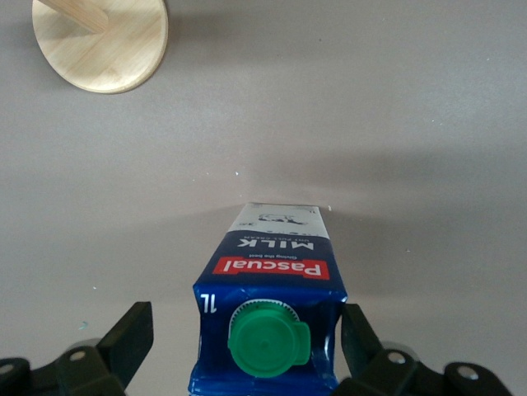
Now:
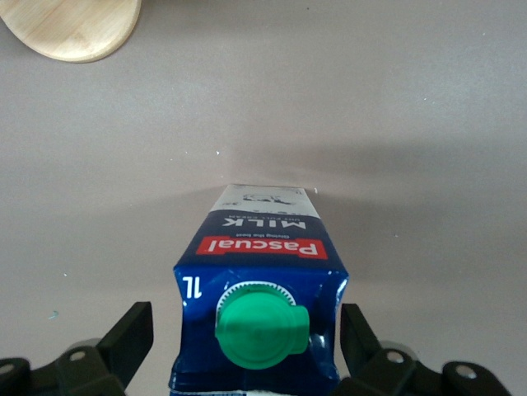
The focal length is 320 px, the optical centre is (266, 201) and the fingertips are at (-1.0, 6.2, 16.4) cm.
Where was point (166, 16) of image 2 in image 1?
[190, 50]
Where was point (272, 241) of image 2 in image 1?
[281, 262]
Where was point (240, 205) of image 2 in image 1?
[255, 226]
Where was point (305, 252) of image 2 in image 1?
[310, 273]
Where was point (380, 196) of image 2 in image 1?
[391, 213]
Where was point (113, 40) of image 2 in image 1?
[142, 73]
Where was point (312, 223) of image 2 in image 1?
[320, 243]
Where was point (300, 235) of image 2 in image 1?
[307, 256]
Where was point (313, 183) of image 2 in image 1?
[327, 201]
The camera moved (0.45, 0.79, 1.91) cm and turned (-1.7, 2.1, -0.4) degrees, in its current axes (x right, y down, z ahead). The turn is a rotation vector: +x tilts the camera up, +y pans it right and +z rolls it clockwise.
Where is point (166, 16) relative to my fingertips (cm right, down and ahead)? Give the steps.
In image 1: (190, 50)
Lens distortion: small
With the camera's turn undone = (190, 50) rotated by (1.7, -2.1, 0.4) degrees = (177, 36)
Parallax in y = 36 - 16 = 20 px
Pixels from centre = 36 - 201 = -165 px
Depth = (focal length * move down - pixels from centre * move ahead) / parallax = (320 * 0.79 - (-165) * 1.91) / 20 = (252.8 - (-315.15)) / 20 = 567.95 / 20 = 28.4 cm
Right of the camera ~ -8.9 cm
Down from the camera ~ -16.6 cm
From the fingertips = (right, down, depth) - fingertips = (-8.9, -16.6, 28.4) - (-1.0, 6.2, 16.4) = (-7.9, -22.8, 12.0) cm
Between the fingers? no
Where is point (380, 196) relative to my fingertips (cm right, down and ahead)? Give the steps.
In image 1: (391, 213)
Lens distortion: small
With the camera's turn undone = (391, 213) rotated by (1.7, -2.1, 0.4) degrees = (378, 204)
Parallax in y = 204 - 196 = 8 px, too small to triangulate
Estimated depth ~ 31.6 cm
Right of the camera = (x - centre x) * depth / focal length = (380 - 266) * 31.6 / 320 = 11.3 cm
Down from the camera = (y - centre y) * depth / focal length = (196 - 201) * 31.6 / 320 = -0.5 cm
From the fingertips = (right, down, depth) - fingertips = (11.3, -0.5, 31.6) - (-1.0, 6.2, 16.4) = (12.3, -6.7, 15.2) cm
Between the fingers? no
